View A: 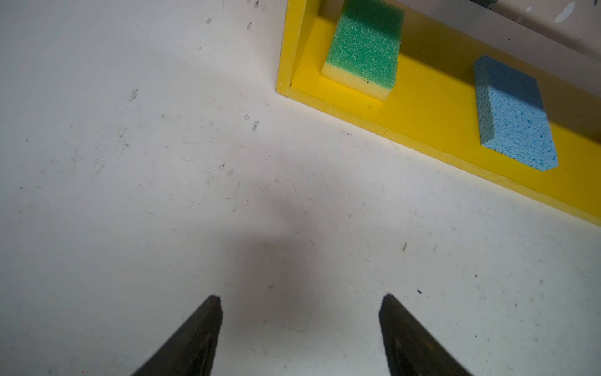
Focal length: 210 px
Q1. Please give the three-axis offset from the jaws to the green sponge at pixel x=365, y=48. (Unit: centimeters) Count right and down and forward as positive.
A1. [6.3, -10.5, 17.0]

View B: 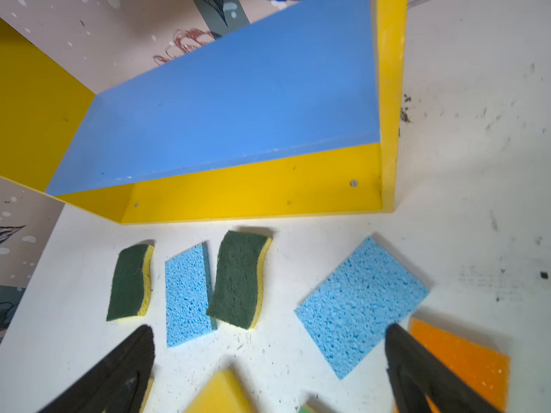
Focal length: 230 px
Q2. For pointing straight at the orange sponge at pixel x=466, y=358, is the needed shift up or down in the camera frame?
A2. down

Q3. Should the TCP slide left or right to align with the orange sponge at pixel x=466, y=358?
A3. right

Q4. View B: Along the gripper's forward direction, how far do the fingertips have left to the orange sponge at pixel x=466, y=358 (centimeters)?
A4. 5.7

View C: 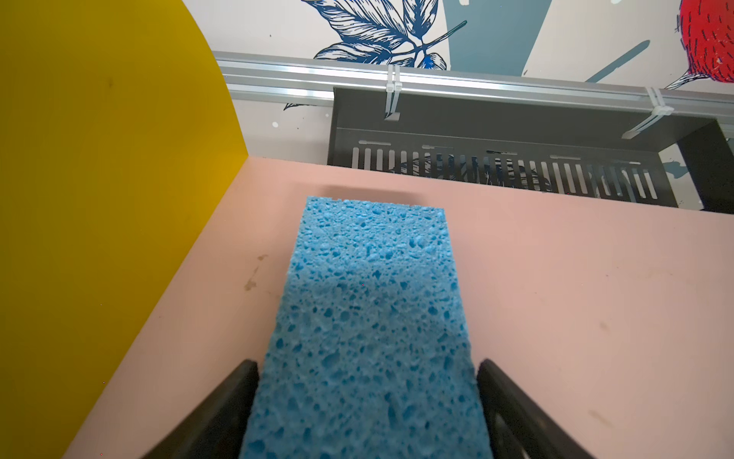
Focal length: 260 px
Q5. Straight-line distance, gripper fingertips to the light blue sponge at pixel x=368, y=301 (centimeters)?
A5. 2.3

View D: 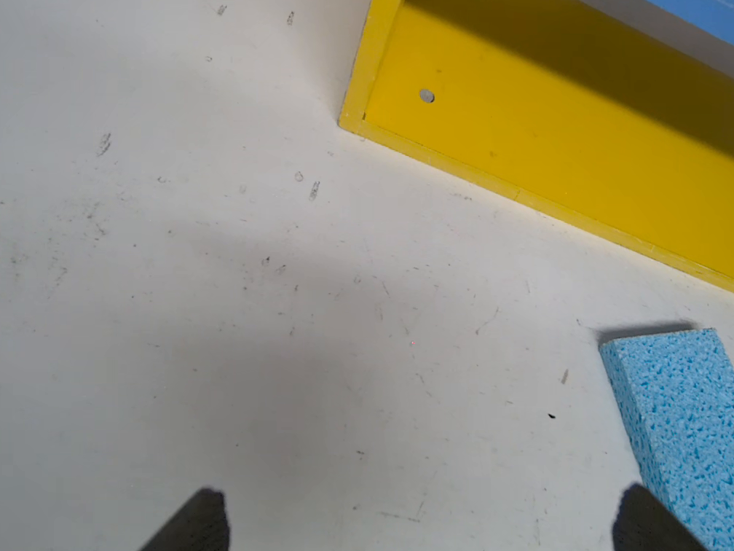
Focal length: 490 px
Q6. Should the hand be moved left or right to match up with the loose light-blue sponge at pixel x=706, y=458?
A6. right

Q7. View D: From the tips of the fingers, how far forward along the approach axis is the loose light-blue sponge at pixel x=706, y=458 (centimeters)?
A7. 10.8

